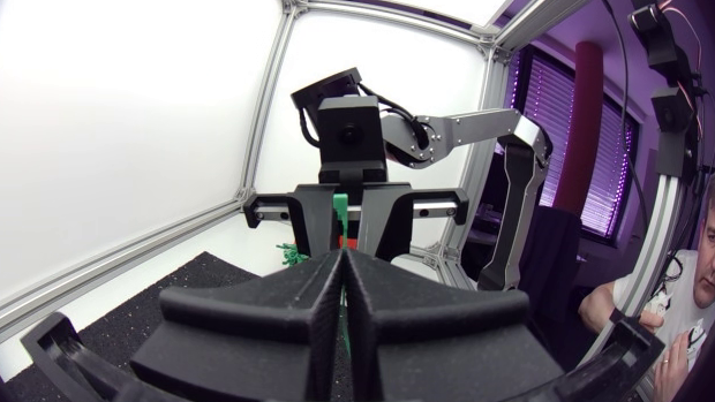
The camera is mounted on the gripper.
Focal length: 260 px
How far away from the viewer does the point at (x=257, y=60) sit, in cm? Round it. 70
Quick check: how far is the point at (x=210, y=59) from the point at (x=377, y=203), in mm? 601
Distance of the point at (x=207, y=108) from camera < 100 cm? Yes.
